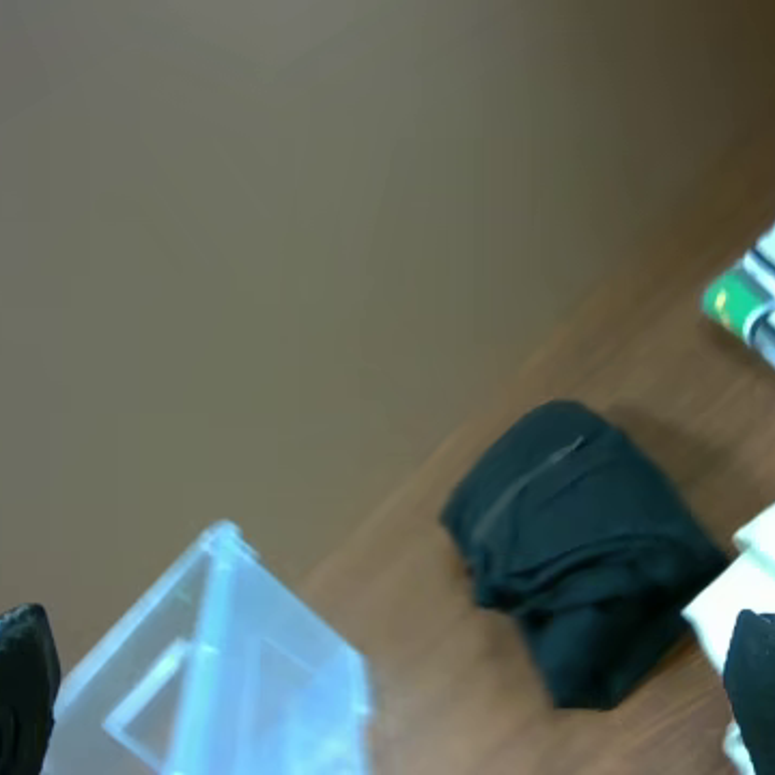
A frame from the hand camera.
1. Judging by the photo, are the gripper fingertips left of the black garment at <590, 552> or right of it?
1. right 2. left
2
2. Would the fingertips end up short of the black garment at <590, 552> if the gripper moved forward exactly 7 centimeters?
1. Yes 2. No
1
